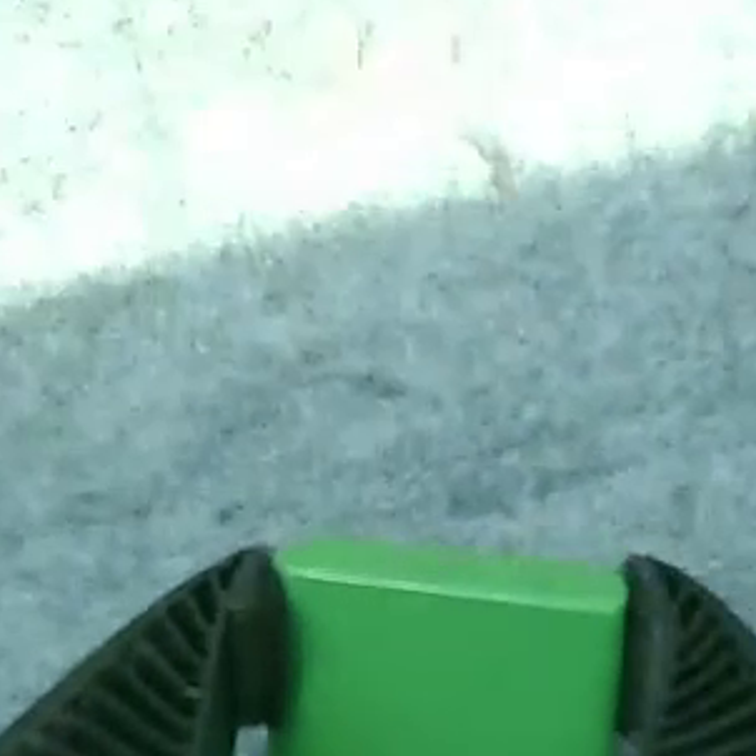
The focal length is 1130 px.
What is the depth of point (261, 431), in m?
0.143
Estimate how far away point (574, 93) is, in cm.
14.1
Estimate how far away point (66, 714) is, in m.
0.097
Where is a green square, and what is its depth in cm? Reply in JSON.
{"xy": [446, 734], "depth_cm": 11.7}
